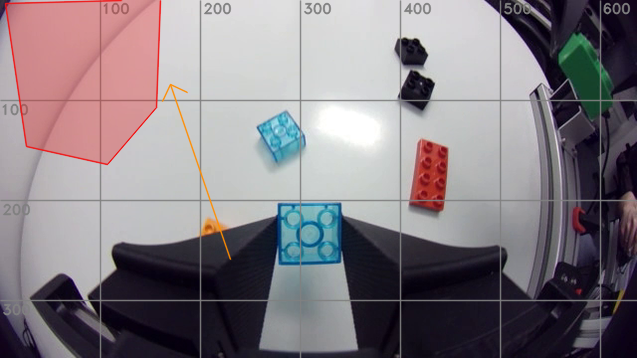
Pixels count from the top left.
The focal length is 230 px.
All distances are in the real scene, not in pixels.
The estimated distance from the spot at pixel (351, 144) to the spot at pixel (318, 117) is 0.04m.
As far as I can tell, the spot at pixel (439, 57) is 0.25m from the camera.
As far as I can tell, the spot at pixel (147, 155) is 0.21m from the camera.
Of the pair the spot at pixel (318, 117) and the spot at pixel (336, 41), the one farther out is the spot at pixel (336, 41).
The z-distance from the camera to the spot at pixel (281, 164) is 0.20m.
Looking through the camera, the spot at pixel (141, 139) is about 0.22m away.
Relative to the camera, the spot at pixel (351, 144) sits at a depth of 0.20m.
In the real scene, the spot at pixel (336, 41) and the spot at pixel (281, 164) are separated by 0.18m, point to point.
